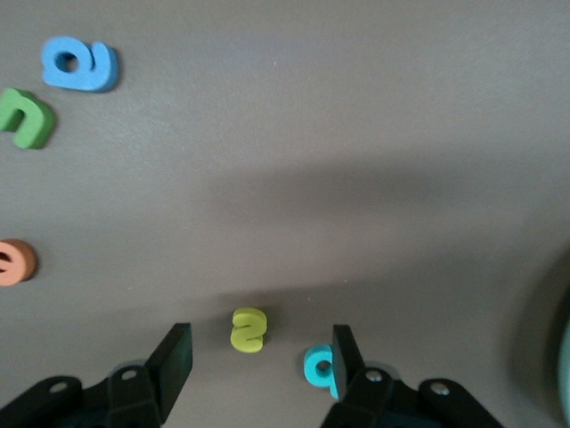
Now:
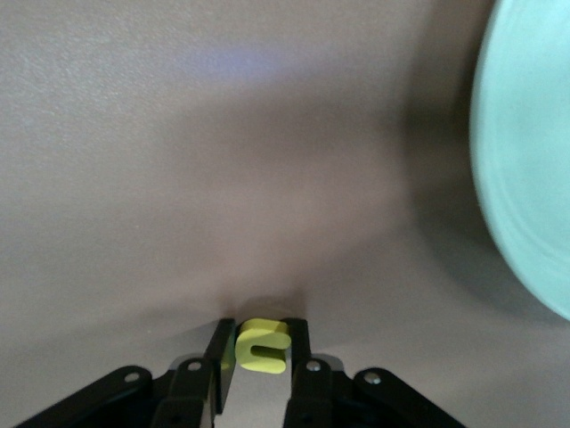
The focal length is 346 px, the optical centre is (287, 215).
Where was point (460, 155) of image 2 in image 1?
[548, 359]
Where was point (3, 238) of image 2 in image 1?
[248, 362]
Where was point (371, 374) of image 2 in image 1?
on the gripper
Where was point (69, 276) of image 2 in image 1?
[279, 393]
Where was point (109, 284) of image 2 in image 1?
[303, 402]
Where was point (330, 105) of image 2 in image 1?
[474, 318]
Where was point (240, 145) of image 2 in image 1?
[414, 332]
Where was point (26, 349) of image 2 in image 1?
out of view
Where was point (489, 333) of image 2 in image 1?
out of view
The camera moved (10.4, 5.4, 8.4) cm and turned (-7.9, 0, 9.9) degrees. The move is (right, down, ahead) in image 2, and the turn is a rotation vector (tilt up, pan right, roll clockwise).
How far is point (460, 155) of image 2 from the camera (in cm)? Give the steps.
Same point in image 1: (548, 359)
Lens distortion: small
With the camera's turn undone = (548, 359) rotated by (7.9, 0, -9.9) degrees = (554, 262)
Shift in y = 262 - 155 = 107 px
Pixels from centre = 262 - 215 = 47 px
Depth = (focal length × move down - pixels from centre × move ahead) / shift = (346 × 5.4 - 47 × 8.4) / 107 = (1868.4 - 394.8) / 107 = 1473.6 / 107 = 13.8 cm
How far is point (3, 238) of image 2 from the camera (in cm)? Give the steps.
Same point in image 1: (248, 362)
Lens distortion: small
With the camera's turn undone = (248, 362) rotated by (7.9, 0, -9.9) degrees = (270, 313)
Shift in x = 270 - 3 = 267 px
Pixels from centre = 270 - 287 = -17 px
Depth = (focal length × move right - pixels from centre × move ahead) / shift = (346 × 10.4 - (-17) × 8.4) / 267 = (3598.4 - (-142.8)) / 267 = 3741.2 / 267 = 14.0 cm
